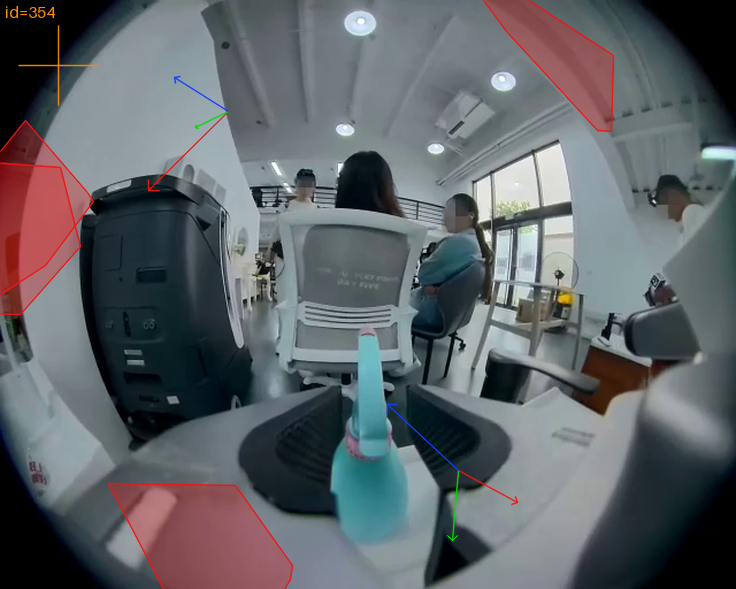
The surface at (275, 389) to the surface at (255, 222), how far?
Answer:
around 3.82m
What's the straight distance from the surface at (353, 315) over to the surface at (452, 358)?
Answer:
around 1.26m
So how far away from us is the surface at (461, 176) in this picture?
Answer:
around 4.35m
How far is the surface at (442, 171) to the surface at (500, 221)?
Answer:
around 2.57m
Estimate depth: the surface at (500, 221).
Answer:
around 3.80m
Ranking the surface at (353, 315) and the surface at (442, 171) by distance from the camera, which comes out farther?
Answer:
the surface at (442, 171)
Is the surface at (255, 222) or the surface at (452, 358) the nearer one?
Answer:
the surface at (452, 358)
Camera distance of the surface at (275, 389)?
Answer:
around 0.84m
